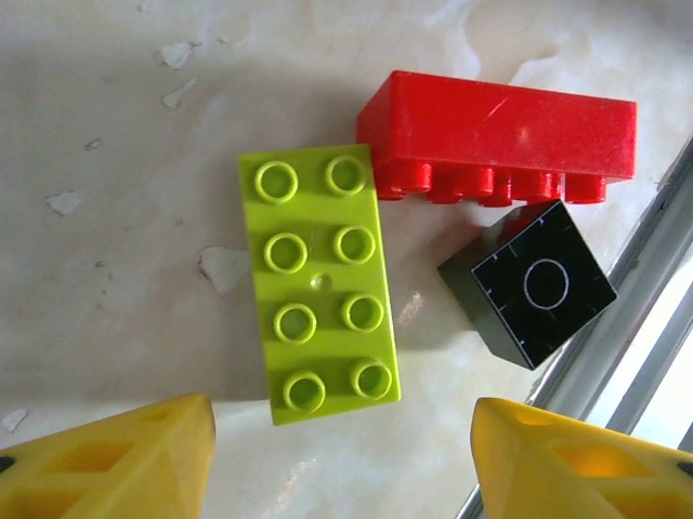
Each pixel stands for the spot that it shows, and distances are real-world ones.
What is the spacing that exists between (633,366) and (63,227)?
176 millimetres

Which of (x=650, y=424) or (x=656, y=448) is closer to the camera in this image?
(x=656, y=448)

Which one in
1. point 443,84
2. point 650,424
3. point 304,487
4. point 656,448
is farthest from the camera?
point 650,424

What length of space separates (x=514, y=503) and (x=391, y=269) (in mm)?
65

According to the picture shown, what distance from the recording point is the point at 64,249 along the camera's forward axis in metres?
0.11

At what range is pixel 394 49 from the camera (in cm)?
12.3

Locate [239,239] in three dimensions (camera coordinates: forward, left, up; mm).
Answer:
(115, 27, 6)

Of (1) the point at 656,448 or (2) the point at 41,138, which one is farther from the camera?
(2) the point at 41,138

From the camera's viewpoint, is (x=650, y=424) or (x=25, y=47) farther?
(x=650, y=424)

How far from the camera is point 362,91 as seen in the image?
12.1 centimetres

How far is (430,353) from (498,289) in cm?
3.2

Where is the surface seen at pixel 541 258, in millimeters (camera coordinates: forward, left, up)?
(107, -51, 1)

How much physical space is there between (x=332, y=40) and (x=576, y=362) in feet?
0.41

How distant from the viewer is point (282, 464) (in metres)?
0.12

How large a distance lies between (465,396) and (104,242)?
0.360ft

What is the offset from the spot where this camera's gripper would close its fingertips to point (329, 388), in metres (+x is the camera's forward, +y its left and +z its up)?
(0.006, 0.003, 0.005)

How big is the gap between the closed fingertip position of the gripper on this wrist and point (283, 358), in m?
0.02

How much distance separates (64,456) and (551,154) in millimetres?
113

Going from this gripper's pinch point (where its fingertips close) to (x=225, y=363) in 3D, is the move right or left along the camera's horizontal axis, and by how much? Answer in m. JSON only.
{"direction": "left", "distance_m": 0.031}

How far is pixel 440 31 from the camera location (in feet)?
0.41

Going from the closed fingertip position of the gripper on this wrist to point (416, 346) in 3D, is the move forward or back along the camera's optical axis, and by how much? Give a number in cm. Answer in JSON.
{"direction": "forward", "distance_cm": 3.1}

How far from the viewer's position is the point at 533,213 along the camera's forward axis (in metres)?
0.11

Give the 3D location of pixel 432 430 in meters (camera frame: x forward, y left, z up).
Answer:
(0.126, -0.028, -0.050)

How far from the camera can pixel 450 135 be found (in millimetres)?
93

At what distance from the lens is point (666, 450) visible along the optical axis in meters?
0.07

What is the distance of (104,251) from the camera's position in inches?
4.24

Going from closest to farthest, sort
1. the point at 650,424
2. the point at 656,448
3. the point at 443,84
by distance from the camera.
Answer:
the point at 656,448
the point at 443,84
the point at 650,424
